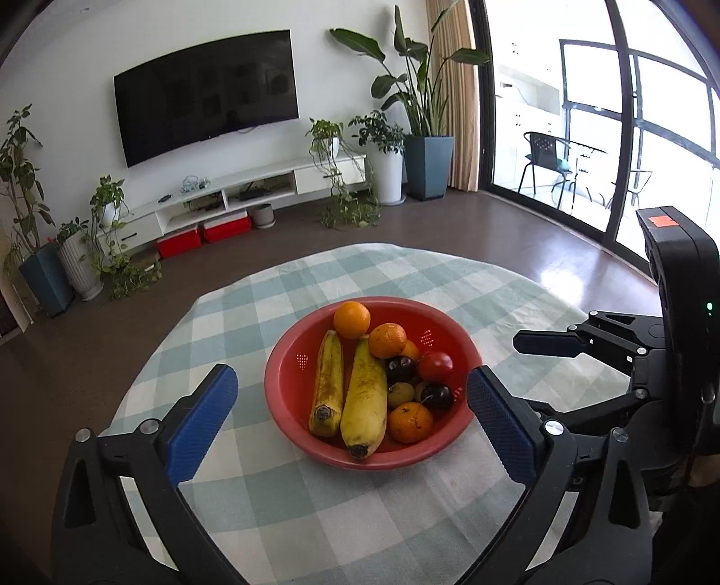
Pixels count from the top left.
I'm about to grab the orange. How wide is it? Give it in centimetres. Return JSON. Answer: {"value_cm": 3.8}
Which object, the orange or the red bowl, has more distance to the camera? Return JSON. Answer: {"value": "orange"}
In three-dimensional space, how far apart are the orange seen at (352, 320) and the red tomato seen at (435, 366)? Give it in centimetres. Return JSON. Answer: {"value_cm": 9.5}
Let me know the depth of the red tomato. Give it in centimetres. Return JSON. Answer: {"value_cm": 22.5}
